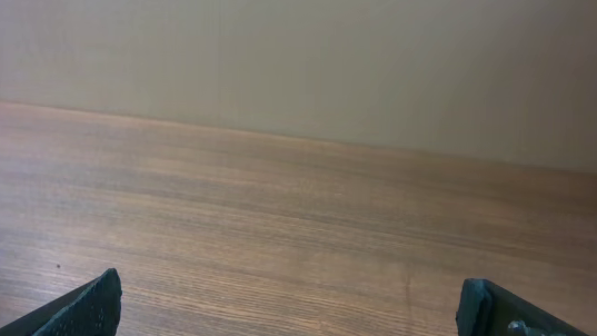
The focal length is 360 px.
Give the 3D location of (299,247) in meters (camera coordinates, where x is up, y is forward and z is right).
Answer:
(-0.083, 0.380, 0.001)

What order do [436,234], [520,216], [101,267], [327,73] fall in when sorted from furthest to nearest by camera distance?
[327,73] > [520,216] > [436,234] > [101,267]

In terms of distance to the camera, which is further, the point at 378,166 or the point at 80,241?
the point at 378,166

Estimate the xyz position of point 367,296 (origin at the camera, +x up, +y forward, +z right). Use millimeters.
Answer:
(-116, 327, 62)

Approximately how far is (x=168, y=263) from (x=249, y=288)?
0.084 meters

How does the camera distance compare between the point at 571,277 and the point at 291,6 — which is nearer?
the point at 571,277

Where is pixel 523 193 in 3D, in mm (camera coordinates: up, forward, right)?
(-37, 525, 328)

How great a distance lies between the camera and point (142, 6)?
22.56 inches

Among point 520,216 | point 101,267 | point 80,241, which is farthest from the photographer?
point 520,216

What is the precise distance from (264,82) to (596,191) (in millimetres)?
544

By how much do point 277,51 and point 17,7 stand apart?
44.9 cm

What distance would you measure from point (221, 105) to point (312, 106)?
6.33 inches

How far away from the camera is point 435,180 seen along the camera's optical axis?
0.534 m

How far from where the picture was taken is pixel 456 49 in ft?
1.804

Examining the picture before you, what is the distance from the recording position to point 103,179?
462mm

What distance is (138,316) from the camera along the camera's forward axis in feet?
0.946

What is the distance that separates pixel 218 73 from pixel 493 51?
17.20 inches

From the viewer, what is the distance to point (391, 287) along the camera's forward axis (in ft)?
1.113

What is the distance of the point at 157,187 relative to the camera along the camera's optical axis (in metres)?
0.457

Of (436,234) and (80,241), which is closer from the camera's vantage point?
(80,241)

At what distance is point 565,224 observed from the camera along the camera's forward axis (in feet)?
1.508

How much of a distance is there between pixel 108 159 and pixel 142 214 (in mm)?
156

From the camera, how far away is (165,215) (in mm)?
407
